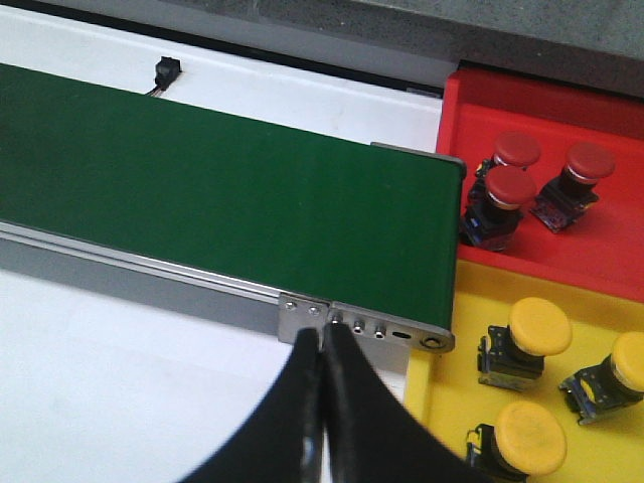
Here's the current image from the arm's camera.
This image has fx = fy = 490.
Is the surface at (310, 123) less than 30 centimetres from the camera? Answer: No.
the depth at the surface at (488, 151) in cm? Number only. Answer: 50.4
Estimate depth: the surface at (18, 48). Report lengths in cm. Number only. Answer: 56.1
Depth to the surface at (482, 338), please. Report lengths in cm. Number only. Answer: 35.6
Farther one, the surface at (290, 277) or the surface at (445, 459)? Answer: surface at (290, 277)
